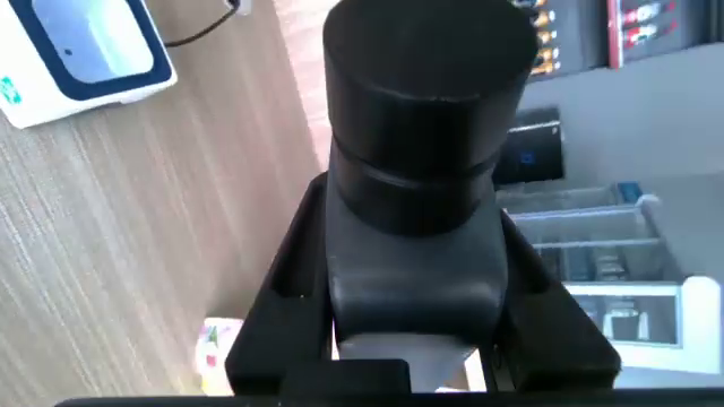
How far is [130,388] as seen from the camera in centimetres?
31.4

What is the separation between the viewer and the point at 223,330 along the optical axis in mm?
379

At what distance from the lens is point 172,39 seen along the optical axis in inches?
14.31

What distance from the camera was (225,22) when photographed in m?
0.42
